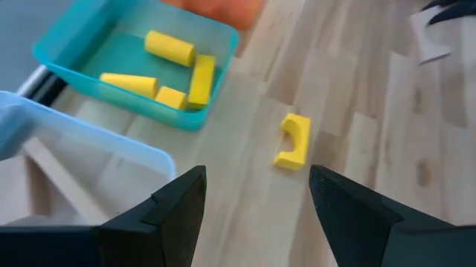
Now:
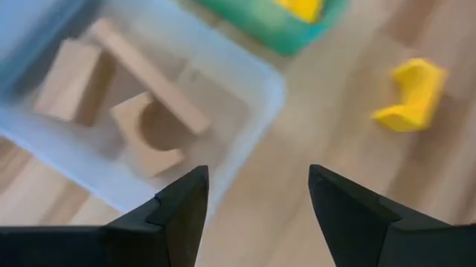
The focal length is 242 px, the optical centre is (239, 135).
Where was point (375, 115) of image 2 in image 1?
[273, 161]
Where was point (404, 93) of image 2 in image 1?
[293, 139]
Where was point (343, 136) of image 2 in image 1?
[251, 184]
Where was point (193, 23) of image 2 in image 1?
[114, 122]
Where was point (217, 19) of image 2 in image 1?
[134, 115]
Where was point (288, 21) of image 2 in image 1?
[177, 112]
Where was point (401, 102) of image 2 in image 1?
[292, 146]
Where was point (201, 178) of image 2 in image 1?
on the gripper
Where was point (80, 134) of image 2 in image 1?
hidden
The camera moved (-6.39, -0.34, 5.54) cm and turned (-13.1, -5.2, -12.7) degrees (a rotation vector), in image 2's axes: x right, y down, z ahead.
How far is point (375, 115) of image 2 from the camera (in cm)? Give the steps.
In image 1: (273, 161)
Lens distortion: small
Corrected for the turn = (273, 161) rotated by (13.1, 5.2, 12.7) degrees = (295, 115)
Shift in x = 295 - 375 = -80 px
Pixels from centre = 295 - 239 = 56 px
Depth = (focal length × move right - pixels from centre × move ahead) / shift = (242 × (-6.39) - 56 × 5.54) / (-80) = (-1546.38 - 310.24) / (-80) = -1856.62 / (-80) = 23.2 cm
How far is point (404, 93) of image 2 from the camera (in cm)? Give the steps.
In image 1: (293, 139)
Lens distortion: small
Corrected for the turn = (293, 139) rotated by (13.1, 5.2, 12.7) degrees = (322, 98)
Shift in x = 322 - 404 = -82 px
Pixels from centre = 322 - 239 = 83 px
Depth = (focal length × move right - pixels from centre × move ahead) / shift = (242 × (-6.39) - 83 × 5.54) / (-82) = (-1546.38 - 459.82) / (-82) = -2006.2 / (-82) = 24.5 cm
